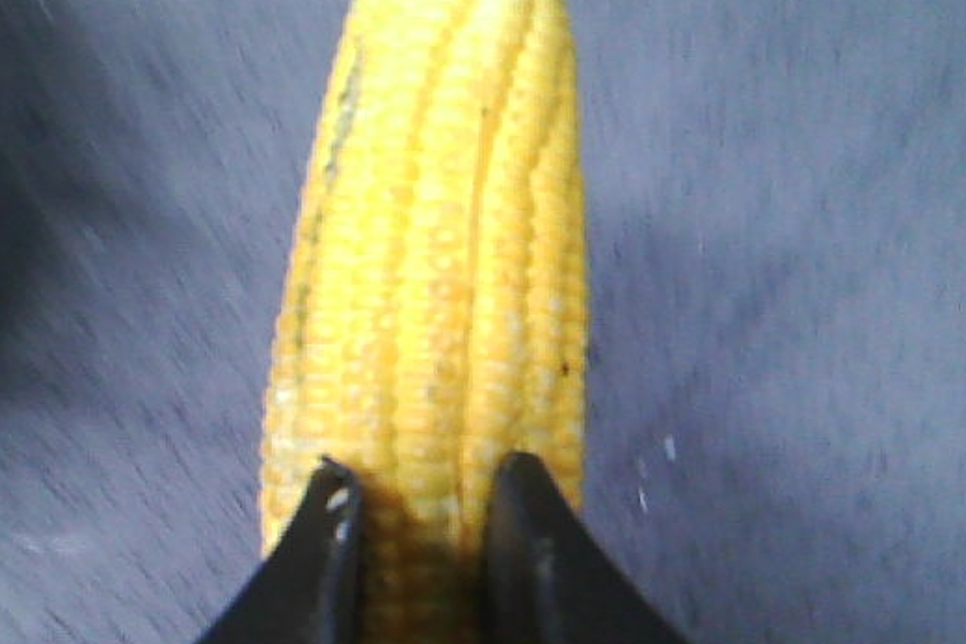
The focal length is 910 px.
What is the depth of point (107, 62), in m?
0.334
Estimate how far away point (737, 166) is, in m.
0.318
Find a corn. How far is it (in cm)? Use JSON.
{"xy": [432, 322], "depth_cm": 11.1}
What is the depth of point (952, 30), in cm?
34.3
